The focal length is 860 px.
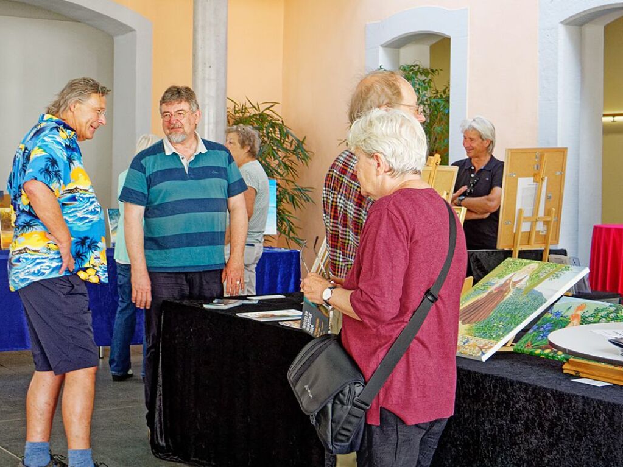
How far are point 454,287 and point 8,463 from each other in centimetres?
251

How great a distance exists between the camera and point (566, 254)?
20.6 feet

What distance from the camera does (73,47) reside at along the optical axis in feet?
28.8

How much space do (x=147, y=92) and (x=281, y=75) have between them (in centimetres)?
177

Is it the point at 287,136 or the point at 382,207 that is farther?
the point at 287,136

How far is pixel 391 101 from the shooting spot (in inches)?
103

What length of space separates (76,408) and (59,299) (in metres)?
0.44

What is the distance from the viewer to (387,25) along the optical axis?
26.7ft

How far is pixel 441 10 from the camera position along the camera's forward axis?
7.54m

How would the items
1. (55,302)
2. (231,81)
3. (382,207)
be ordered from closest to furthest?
1. (382,207)
2. (55,302)
3. (231,81)

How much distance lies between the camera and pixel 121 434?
4.28m

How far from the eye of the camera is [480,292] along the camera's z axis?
2.77 metres

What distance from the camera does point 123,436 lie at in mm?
4238

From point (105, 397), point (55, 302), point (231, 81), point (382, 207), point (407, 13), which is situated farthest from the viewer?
point (231, 81)

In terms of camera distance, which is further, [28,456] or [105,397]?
[105,397]

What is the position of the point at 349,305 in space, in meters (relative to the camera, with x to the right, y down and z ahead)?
(0.09, 0.18, 2.11)

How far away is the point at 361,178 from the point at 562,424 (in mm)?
790

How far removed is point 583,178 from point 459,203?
5.48ft

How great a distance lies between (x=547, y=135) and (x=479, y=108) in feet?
2.56

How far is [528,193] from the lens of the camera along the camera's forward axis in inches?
197

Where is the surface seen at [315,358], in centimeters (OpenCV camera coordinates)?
(1, 32, 219)

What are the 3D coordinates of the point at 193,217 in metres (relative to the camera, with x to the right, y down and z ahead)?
(-0.54, -0.07, 3.93)

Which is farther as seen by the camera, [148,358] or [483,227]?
[483,227]
